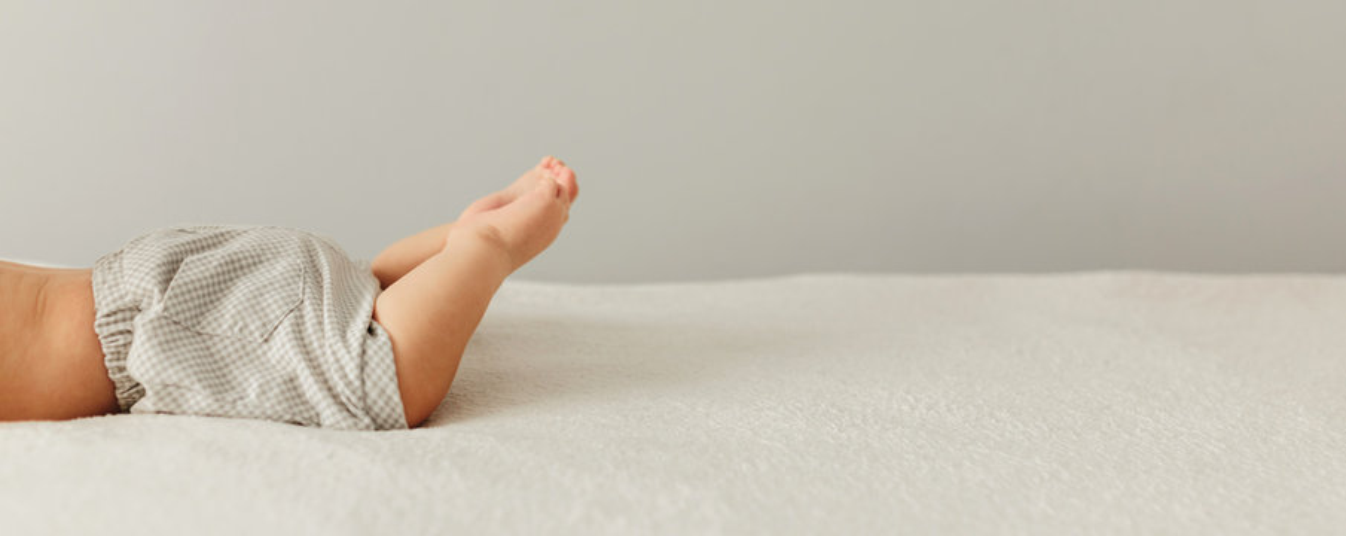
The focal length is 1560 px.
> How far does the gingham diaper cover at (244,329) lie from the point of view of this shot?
1.084 meters
